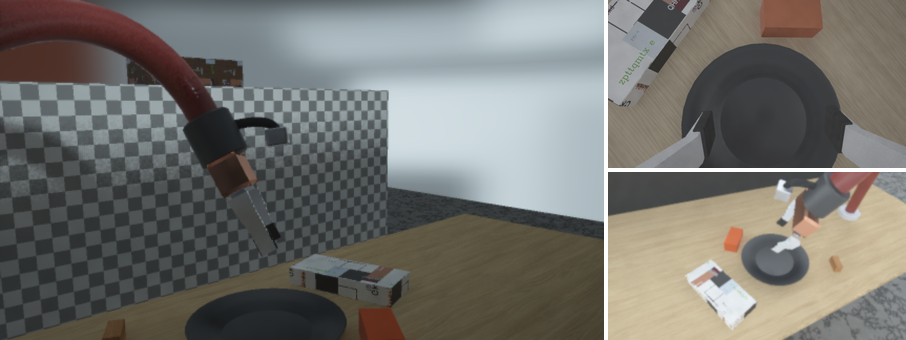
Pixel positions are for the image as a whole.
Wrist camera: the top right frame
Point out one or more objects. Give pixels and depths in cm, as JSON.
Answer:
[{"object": "plate", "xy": [764, 109], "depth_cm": 24.6}, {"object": "block", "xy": [790, 18], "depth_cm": 23.9}, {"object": "box", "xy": [644, 42], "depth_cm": 21.0}]

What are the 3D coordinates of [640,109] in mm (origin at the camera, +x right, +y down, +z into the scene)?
(-152, 34, 228)

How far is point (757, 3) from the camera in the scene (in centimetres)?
27.1

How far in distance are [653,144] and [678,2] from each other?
186mm

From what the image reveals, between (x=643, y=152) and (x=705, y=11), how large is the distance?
21.0 cm

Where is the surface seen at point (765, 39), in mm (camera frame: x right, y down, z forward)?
(13, -68, 265)

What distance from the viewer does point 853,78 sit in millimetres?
277

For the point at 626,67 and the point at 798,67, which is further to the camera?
the point at 798,67

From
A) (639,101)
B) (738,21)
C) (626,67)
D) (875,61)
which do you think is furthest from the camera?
(875,61)

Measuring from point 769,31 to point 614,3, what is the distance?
7.74 inches

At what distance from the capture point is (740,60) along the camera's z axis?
0.240m

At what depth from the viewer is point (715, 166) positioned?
0.718 feet

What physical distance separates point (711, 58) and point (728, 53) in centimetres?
3.1

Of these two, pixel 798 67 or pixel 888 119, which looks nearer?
pixel 798 67

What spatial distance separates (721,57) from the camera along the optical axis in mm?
232

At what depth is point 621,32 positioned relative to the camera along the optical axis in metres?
0.208

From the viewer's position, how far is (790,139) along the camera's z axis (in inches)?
9.66

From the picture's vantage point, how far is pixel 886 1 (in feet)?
1.004
